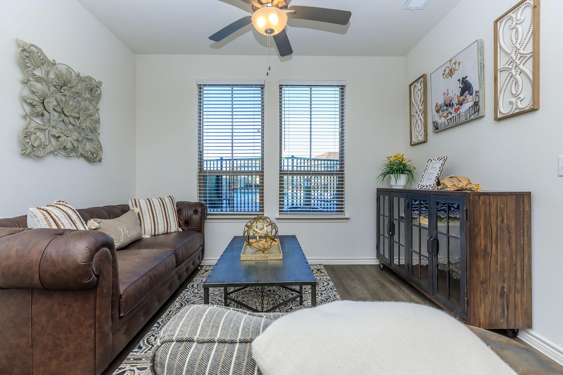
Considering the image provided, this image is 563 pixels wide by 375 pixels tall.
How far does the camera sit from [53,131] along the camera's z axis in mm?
2133

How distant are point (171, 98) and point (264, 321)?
3613 mm

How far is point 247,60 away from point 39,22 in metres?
2.06

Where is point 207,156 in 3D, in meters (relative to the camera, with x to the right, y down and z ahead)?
(-1.00, -0.42, 3.52)

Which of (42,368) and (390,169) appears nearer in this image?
(42,368)

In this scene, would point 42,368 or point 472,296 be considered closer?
point 42,368

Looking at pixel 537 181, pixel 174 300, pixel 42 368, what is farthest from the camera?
pixel 174 300

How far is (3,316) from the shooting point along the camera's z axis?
128 centimetres

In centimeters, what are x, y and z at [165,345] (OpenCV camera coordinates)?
(-19, 25, 42)

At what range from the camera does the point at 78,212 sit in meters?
2.15

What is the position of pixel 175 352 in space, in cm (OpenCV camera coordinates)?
(-17, 26, 41)

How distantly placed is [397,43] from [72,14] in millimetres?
3423

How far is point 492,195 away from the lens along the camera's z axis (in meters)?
1.76

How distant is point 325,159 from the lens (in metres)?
3.56

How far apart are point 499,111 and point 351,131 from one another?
170 centimetres

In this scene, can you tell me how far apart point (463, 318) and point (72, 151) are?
3430 mm

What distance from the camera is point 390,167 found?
10.1ft

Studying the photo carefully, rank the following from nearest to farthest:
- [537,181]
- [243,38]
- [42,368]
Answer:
1. [42,368]
2. [537,181]
3. [243,38]

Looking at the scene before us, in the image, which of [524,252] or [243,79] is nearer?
[524,252]

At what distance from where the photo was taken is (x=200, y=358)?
406mm

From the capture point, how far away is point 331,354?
1.07 feet

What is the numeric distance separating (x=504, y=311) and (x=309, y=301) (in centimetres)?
138

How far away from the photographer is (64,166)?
2293 millimetres
